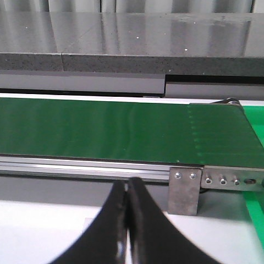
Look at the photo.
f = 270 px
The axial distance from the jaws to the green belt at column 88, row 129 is 23.2 centimeters.
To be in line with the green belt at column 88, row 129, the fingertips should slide 5.1 centimeters to the left.
